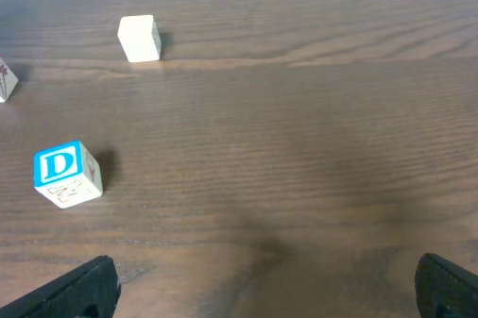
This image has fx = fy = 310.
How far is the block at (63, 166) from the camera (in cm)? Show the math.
Real size ≈ 4.1 cm
Edges: (56, 146), (76, 204)
Size in pixels = sqrt((76 - 56)^2 + (204 - 146)^2) = 61 px
Depth = focal length * real size / size in pixels = 310 * 4.1 / 61 = 20.8 cm
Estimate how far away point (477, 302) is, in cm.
6.6
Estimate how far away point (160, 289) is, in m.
0.183
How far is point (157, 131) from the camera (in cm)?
24.9
